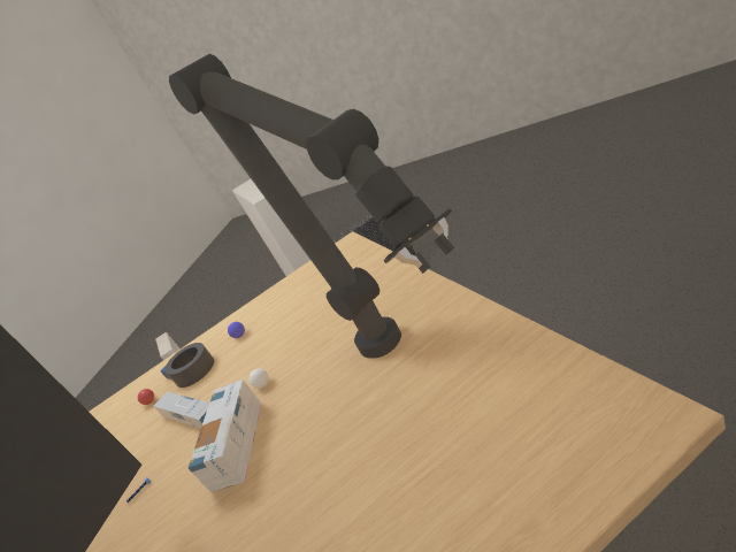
- Let me check the distance from the box @ (x=225, y=437) to point (x=100, y=418). A rough figure will do. Tell me briefly.
- 61 centimeters
- Let me check the distance from point (x=389, y=335) to point (x=222, y=413). A rough figure will do. Tell me briefly.
- 36 centimeters
- Let me check the distance from point (x=673, y=395) to point (x=109, y=487). A rough figure will do. Tell me briefly.
- 88 centimeters
- Let me check the distance from point (x=355, y=363) to point (x=346, y=308). A rough figure will do. Tell me briefly.
- 14 centimeters
- Tell me the distance from the viewpoint to the box @ (x=225, y=437). A rough figure will do. Tell me briefly.
- Roughly 97 centimeters from the viewpoint.
- From where this photo was taken, how far away is point (x=389, y=335)? A rough figure will do. Tell me briefly.
- 108 centimeters from the camera.
- Tell me the distance from the camera to point (x=222, y=413). A rough figure will do. Tell me briefly.
- Somewhere near 104 centimeters.
